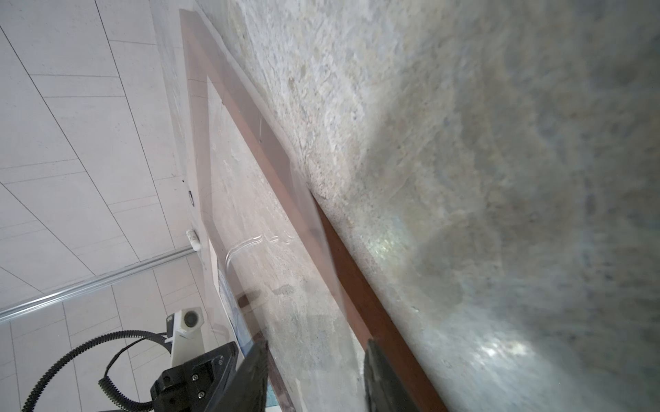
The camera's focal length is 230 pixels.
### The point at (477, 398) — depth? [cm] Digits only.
9.5

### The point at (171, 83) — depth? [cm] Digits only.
40.7

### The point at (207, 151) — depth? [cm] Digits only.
33.8

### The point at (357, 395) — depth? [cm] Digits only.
17.9

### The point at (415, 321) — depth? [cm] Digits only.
11.1

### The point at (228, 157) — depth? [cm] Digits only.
26.8

